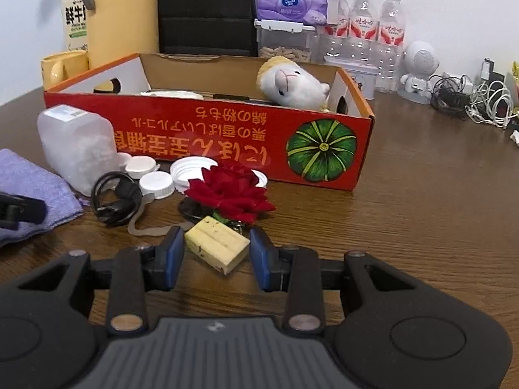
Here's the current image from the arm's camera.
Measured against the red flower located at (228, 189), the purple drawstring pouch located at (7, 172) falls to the left in the image.
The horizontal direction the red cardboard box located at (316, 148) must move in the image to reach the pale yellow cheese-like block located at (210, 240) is left.
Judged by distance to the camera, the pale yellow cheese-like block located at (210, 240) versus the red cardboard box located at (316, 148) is closer.
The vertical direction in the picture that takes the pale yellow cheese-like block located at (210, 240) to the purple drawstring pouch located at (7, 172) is up.
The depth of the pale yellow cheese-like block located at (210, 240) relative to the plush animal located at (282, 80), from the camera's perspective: closer.
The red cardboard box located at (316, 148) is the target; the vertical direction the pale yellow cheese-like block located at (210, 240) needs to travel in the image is up.
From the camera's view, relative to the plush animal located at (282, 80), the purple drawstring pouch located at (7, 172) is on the left.
